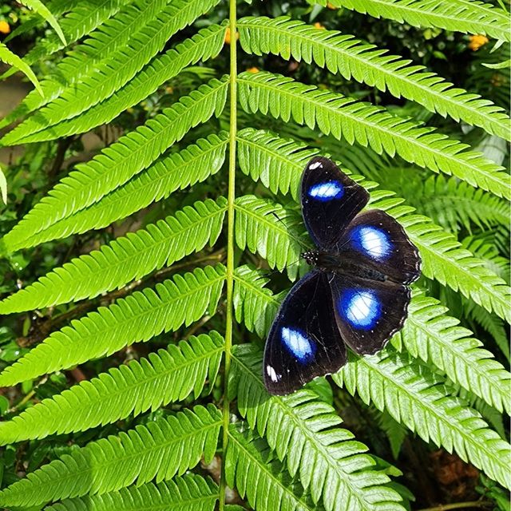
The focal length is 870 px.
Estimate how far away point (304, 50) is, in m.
0.290
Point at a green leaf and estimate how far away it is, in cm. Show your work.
Location: (367, 127)
Edge pixels: (238, 79), (509, 180)
Size in the image = √((509 - 238)² + (180 - 79)²) = 289 px
Real size ≈ 9.3 cm
Depth = focal length · real size / size in the image = 870 · 9.3 / 289 = 28.0 cm
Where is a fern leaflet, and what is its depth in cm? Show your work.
Location: (370, 69)
Edge pixels: (238, 21), (509, 122)
Size in the image = √((509 - 238)² + (122 - 21)²) = 289 px
Real size ≈ 9.5 cm
Depth = focal length · real size / size in the image = 870 · 9.5 / 289 = 28.6 cm
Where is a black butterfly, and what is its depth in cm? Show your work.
Location: (340, 283)
Edge pixels: (294, 390), (364, 189)
Size in the image = √((364 - 294)² + (390 - 189)²) = 213 px
Real size ≈ 6.6 cm
Depth = focal length · real size / size in the image = 870 · 6.6 / 213 = 27.0 cm
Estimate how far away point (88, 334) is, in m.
0.274
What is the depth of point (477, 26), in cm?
27.1
